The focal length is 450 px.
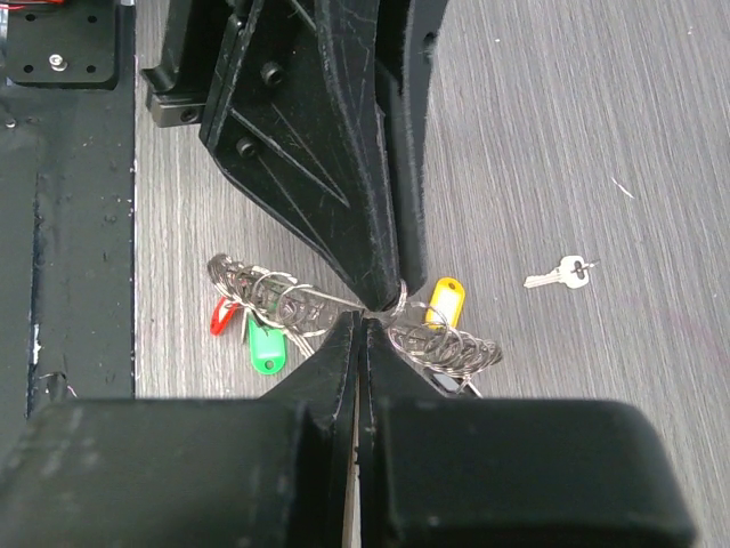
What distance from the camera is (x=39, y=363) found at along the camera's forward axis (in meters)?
0.276

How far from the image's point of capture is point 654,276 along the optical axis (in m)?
0.345

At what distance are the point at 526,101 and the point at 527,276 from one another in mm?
145

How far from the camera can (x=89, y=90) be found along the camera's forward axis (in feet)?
1.025

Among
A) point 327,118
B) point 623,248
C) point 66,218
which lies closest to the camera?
point 327,118

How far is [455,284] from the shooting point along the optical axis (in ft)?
1.039

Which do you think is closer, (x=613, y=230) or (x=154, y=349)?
(x=154, y=349)

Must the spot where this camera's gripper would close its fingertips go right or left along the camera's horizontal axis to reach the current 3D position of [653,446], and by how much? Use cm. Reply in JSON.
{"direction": "right", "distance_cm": 2.4}

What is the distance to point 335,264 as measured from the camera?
0.152m

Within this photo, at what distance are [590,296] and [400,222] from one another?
0.808 ft

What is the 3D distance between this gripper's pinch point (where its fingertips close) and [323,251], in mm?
28

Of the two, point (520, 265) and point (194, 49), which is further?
point (520, 265)

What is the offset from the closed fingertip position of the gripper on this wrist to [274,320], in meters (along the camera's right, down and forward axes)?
(-0.036, 0.002, 0.038)

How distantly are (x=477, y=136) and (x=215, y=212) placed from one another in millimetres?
206

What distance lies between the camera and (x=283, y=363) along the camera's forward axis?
0.959 feet

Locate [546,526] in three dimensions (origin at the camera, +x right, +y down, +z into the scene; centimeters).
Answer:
(1.2, 1.7, 2.9)

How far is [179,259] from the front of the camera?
0.300 m

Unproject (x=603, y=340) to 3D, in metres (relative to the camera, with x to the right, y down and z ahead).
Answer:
(0.176, 0.050, 0.329)

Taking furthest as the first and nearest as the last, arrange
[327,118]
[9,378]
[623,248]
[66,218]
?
1. [623,248]
2. [66,218]
3. [9,378]
4. [327,118]

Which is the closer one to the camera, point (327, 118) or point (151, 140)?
point (327, 118)

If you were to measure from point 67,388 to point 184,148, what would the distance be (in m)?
0.174

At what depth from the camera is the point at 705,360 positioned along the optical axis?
1.107ft

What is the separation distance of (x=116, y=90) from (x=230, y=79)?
245 millimetres

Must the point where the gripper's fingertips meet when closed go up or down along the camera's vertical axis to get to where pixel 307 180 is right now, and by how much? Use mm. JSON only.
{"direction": "up", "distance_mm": 47}

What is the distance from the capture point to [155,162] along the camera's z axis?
31.1cm

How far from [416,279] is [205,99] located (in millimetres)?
92

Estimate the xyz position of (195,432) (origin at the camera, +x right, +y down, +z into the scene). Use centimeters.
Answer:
(-1.3, 1.2, 3.3)
